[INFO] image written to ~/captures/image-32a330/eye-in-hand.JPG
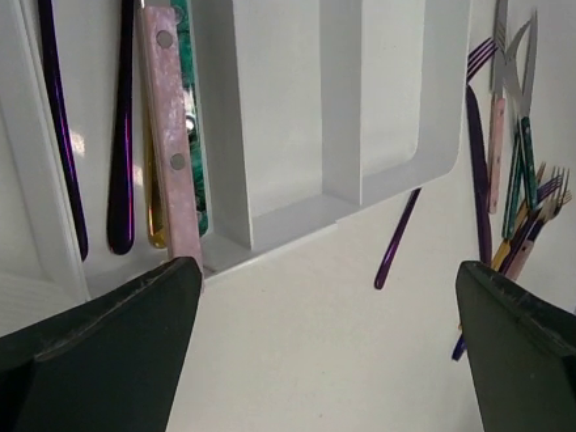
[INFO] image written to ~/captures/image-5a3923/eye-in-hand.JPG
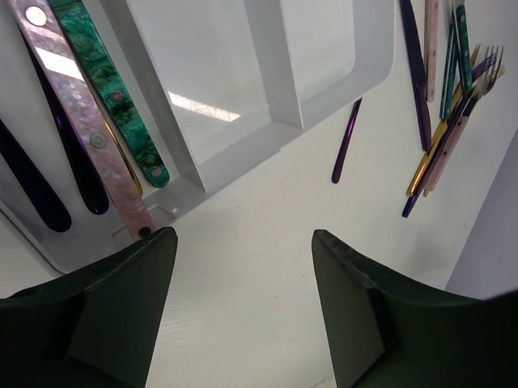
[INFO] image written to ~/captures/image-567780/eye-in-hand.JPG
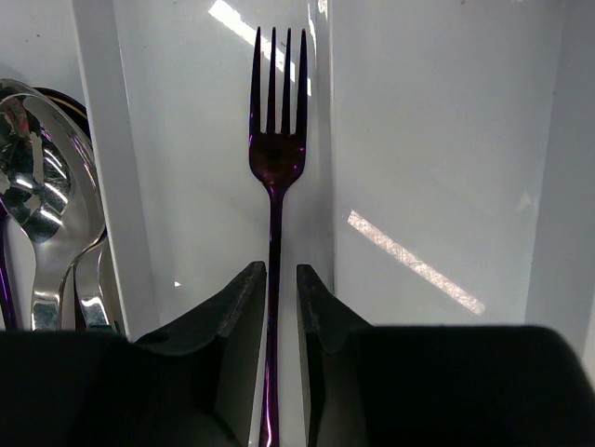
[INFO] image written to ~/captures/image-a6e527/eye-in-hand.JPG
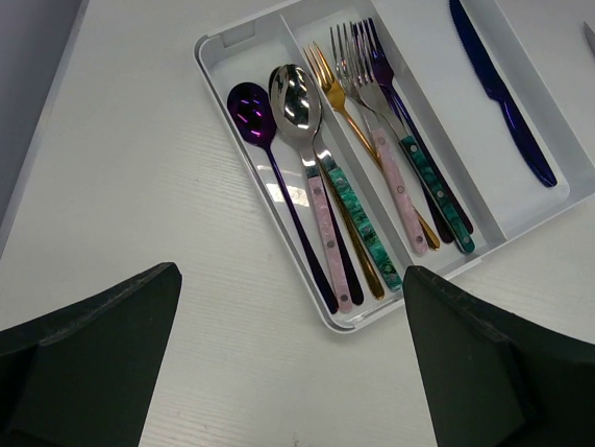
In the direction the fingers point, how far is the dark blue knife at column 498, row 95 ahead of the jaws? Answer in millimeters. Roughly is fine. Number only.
256
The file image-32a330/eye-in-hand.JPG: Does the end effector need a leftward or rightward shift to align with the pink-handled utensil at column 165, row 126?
left
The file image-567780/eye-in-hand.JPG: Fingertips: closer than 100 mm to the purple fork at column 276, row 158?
Yes.
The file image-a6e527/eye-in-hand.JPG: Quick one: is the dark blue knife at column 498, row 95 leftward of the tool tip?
No.
